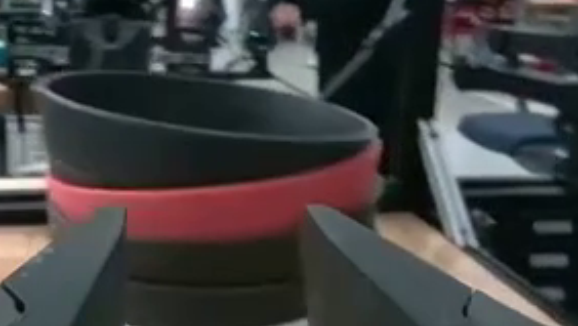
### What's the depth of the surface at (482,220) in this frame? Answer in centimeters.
It's 89.1 cm away.

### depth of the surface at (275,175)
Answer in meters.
The camera is 0.242 m from the surface at (275,175).

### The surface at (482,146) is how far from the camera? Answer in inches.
Looks like 133.9 in.

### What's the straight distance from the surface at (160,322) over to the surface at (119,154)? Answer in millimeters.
It's about 66 mm.

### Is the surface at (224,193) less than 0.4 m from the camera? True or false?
True

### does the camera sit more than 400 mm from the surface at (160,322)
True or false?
False

